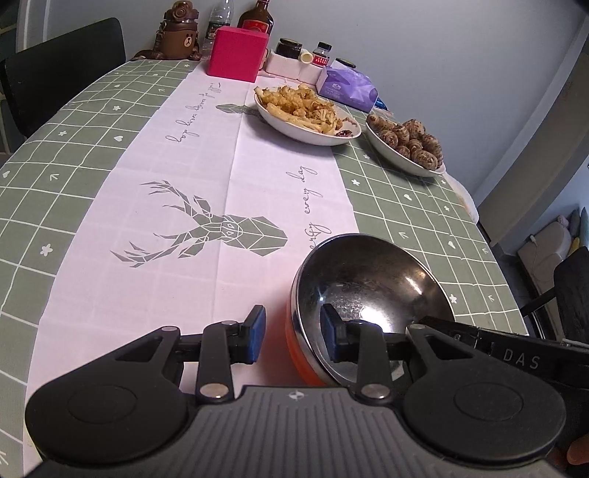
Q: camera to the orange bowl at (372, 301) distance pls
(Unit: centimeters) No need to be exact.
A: 21 cm
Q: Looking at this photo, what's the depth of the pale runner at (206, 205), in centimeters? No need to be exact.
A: 27 cm
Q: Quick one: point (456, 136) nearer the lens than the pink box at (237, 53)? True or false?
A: False
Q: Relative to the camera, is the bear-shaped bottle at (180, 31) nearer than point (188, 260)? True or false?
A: False
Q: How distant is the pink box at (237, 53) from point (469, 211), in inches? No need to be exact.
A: 35 in
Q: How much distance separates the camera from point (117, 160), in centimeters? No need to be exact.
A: 27 cm
